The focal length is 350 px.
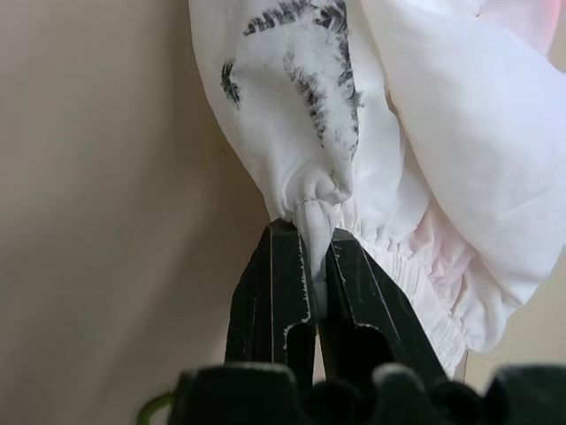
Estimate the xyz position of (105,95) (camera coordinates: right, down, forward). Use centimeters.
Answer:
(-4.5, -3.0, 9.0)

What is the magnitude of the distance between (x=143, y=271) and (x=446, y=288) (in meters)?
0.127

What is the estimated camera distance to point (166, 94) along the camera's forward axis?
0.097m

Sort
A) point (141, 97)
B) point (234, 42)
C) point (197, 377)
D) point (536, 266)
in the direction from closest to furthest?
point (197, 377) < point (234, 42) < point (141, 97) < point (536, 266)

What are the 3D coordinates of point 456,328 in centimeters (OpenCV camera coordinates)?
(8.5, 5.6, 16.6)

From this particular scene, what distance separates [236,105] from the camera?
71 millimetres

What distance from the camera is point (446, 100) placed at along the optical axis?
0.111 meters

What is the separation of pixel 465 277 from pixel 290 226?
117 millimetres

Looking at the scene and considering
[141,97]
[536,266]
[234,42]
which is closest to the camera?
[234,42]

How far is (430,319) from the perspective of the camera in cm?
15.3

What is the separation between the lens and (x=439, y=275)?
0.150 meters

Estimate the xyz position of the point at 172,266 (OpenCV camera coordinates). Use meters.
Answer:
(-0.032, 0.016, 0.106)

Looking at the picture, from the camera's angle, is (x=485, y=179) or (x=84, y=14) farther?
(x=485, y=179)

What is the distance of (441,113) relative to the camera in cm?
11.2

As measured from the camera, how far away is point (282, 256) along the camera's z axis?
6.8cm

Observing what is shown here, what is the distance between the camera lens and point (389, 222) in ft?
0.403

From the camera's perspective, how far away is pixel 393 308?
63 millimetres

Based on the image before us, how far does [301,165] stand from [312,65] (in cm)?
2.0

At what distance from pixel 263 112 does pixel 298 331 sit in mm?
43

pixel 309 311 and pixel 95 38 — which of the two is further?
pixel 95 38

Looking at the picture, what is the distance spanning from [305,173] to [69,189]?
6.1cm

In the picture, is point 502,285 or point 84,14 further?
point 502,285
